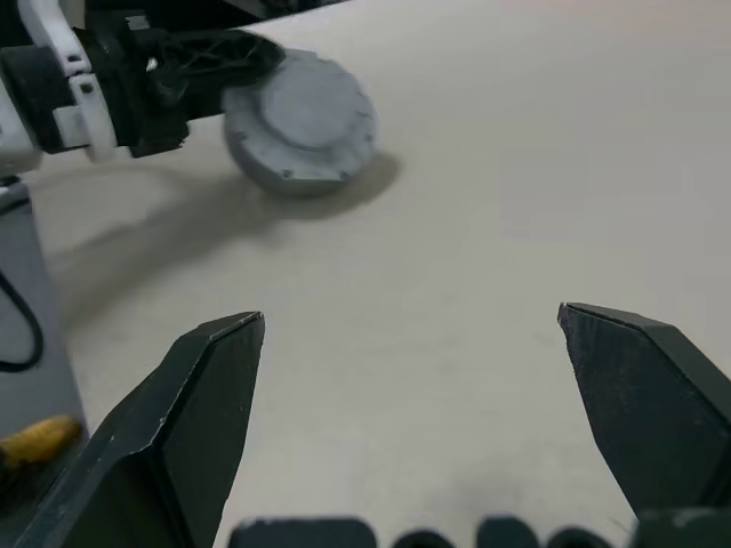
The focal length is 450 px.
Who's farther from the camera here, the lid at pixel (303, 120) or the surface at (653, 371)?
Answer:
lid at pixel (303, 120)
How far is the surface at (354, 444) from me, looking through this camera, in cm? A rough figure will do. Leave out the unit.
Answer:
17
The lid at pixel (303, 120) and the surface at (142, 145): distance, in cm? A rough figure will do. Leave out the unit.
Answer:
8
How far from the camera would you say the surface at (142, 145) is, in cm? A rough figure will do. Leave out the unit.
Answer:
22
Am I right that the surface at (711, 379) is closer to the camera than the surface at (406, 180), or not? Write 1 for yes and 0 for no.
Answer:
1
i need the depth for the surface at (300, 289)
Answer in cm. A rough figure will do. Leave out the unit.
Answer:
23
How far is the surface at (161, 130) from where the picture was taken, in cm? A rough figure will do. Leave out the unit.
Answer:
22
